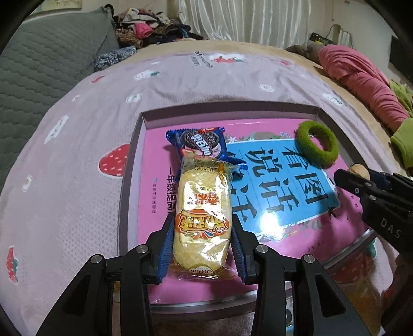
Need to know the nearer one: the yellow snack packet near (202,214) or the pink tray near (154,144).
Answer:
the yellow snack packet
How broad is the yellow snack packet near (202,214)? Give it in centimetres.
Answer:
approx. 4.0 cm
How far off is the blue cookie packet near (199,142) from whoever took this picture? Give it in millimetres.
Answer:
approx. 162 mm
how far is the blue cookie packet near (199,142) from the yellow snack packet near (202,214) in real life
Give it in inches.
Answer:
approx. 3.2 in
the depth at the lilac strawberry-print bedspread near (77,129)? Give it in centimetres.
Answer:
approx. 22.5 cm
